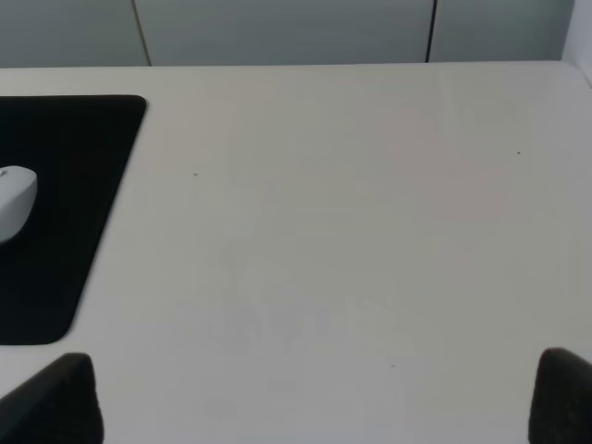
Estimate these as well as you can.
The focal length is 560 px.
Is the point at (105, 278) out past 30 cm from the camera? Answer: yes
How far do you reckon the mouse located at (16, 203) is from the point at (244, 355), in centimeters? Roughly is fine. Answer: 24 cm
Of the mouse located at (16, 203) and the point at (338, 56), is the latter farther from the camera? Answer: yes
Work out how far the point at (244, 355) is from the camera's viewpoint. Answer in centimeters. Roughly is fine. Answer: 41 cm
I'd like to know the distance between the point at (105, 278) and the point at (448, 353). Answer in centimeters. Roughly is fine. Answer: 27 cm
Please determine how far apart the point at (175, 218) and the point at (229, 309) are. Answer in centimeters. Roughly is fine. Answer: 11 cm
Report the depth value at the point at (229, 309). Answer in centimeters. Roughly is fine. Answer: 44 cm
